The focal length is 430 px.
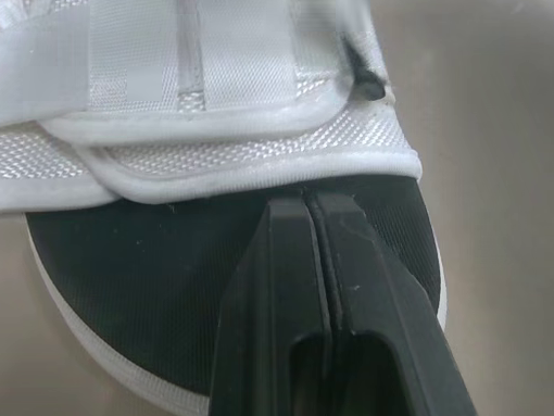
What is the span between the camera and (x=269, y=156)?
97 mm

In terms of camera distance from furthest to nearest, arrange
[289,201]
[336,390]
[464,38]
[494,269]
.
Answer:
[464,38] > [494,269] > [289,201] > [336,390]

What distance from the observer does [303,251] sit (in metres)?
0.068

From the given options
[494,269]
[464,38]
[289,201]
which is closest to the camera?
[289,201]

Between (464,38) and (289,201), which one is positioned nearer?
(289,201)

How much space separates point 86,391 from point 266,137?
0.230 ft

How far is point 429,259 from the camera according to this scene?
9.9 cm

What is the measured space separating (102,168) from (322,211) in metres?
0.053

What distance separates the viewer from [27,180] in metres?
0.099

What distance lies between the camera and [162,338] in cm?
9.0

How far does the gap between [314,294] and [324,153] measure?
4.5cm

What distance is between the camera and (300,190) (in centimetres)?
9.9

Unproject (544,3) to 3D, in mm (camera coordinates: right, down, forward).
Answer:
(138, -105, 215)

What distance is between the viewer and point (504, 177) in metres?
0.136

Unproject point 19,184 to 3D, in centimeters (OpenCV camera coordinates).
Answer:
(-6.1, -0.6, 9.8)

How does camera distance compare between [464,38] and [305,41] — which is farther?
[464,38]

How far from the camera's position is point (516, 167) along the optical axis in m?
0.139

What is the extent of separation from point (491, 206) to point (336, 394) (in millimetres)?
91

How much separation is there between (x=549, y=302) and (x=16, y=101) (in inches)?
5.46

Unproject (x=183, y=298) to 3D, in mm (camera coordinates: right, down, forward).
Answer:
(-20, 19, 92)

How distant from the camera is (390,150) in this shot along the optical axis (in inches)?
4.03

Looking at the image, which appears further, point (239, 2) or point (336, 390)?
point (239, 2)

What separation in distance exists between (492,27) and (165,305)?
0.197 m
